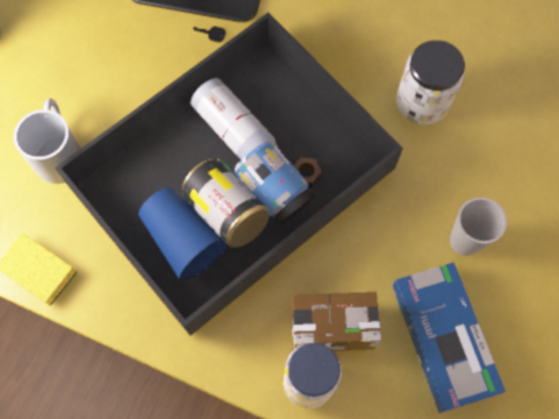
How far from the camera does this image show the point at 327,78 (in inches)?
44.23

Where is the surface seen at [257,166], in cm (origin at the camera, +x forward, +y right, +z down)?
(102.4, -3.0, -5.8)

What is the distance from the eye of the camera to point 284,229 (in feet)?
3.656

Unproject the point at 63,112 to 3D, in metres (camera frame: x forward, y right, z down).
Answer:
(1.181, -0.341, -0.153)

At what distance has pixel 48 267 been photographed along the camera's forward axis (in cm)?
106.9

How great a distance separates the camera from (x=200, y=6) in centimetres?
123.6

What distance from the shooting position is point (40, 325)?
179.8 cm

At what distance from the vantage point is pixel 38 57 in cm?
121.4

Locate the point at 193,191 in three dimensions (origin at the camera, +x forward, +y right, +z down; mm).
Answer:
(1023, -117, -25)

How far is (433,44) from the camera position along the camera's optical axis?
108.9 centimetres

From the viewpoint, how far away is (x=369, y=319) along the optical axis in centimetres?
99.7

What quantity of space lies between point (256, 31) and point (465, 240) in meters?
0.450

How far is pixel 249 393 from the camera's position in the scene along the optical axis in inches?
40.77
